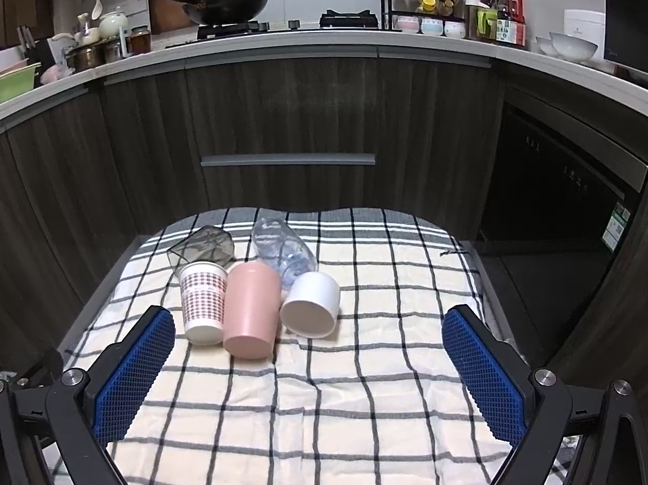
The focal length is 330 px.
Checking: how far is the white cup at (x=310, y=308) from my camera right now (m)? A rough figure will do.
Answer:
0.36 meters
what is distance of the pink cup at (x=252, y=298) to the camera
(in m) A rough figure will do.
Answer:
0.37 meters
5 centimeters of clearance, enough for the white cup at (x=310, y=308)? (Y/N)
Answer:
N
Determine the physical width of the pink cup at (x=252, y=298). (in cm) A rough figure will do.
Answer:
7 centimeters
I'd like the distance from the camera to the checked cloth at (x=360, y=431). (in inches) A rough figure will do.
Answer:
11 inches
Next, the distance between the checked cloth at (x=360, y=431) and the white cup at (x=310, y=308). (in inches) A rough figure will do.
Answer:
6 inches
